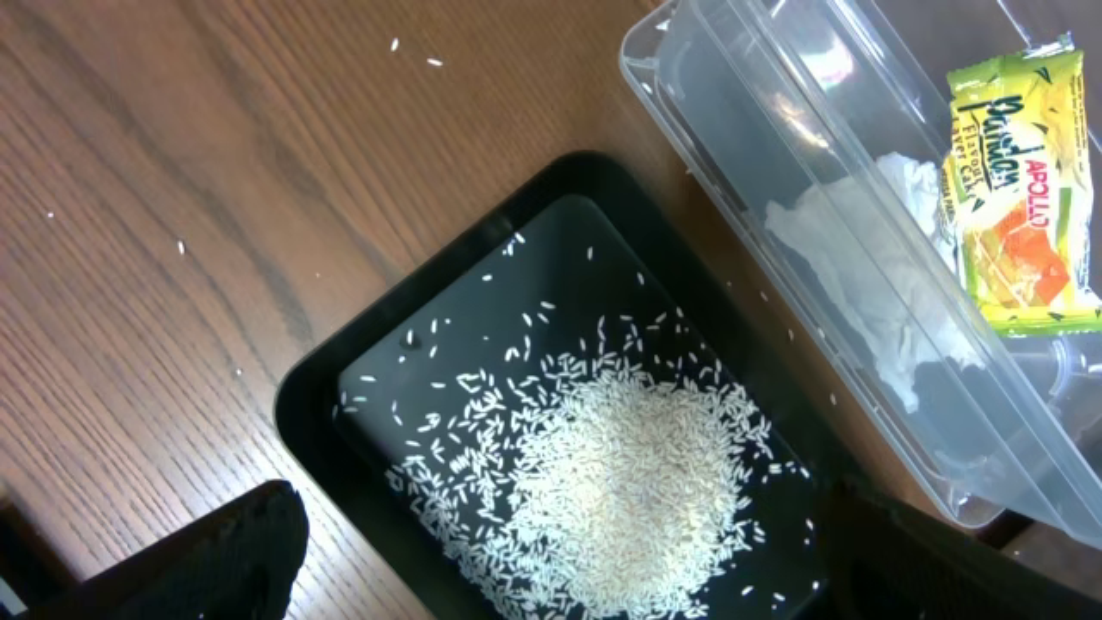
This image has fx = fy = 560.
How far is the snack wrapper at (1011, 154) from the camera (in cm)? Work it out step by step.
Actual size ≈ 13.0 cm
Edge pixels: (1004, 57), (1025, 333)
Apparent size = √((1025 − 1004)² + (333 − 57)²) = 277 px
Distance = focal length × actual size / apparent size = 560 × 13.0 / 277 = 26.3 cm
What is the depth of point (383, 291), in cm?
27.4
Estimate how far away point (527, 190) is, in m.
0.27
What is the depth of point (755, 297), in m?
0.30
